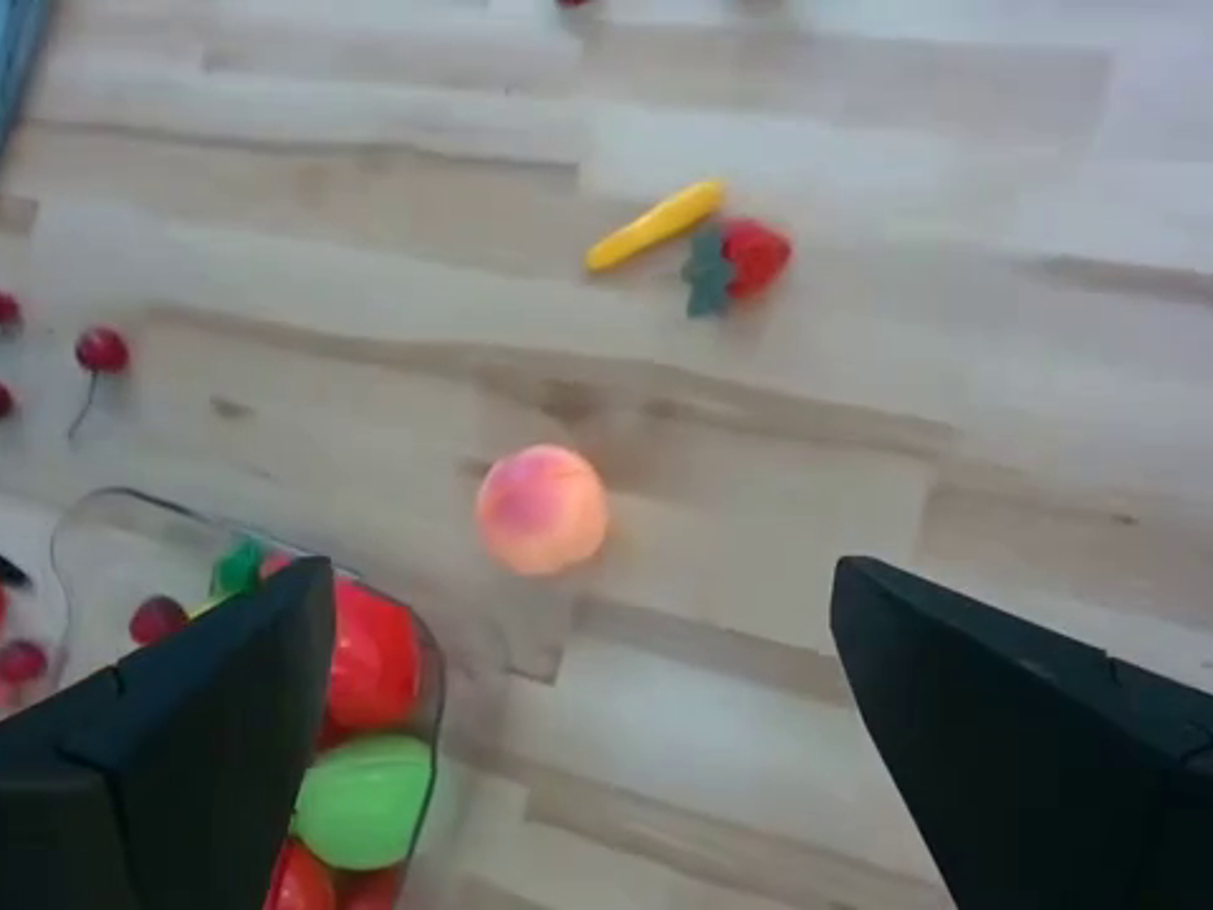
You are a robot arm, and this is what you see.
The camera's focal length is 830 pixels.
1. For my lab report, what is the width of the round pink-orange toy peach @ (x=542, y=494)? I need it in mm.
I'd say 51 mm.
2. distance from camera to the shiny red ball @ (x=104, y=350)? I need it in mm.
About 431 mm.
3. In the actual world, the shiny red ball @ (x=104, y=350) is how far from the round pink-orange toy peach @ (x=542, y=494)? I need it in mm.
Straight line: 261 mm.
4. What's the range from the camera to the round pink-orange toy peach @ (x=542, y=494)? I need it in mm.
325 mm or so.
